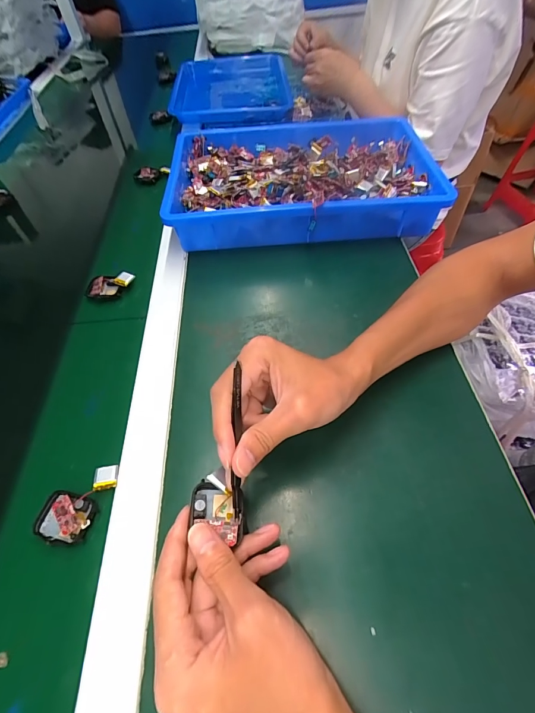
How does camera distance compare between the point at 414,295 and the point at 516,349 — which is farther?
the point at 516,349

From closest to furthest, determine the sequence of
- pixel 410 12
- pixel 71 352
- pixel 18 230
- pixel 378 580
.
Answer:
pixel 378 580
pixel 71 352
pixel 410 12
pixel 18 230

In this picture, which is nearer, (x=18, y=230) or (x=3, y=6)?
(x=3, y=6)

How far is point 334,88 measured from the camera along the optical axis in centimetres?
70.4

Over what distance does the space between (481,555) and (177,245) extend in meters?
0.466

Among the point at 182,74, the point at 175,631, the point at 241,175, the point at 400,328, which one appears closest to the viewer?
the point at 175,631

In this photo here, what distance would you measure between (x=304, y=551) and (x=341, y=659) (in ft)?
0.217

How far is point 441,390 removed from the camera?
0.340 meters

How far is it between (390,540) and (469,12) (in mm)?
739

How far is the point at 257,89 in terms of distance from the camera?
803mm

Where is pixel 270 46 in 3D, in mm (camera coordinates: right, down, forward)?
(7, -863, 961)

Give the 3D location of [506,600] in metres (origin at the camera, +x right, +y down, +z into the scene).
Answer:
(0.169, 0.173, 0.245)

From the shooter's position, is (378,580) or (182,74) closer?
(378,580)

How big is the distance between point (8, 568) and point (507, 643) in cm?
36.6

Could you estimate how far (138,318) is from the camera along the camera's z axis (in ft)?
1.395

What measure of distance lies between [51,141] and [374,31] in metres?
0.939

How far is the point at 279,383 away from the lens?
25.5cm

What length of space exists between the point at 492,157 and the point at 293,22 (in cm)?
109.8

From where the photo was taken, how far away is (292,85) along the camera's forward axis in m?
0.834

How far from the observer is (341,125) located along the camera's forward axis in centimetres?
55.2

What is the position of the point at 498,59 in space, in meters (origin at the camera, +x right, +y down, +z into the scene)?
(0.393, -0.505, 0.588)

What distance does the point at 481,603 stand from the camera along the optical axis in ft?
0.800

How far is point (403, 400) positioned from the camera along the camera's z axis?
33.3 cm
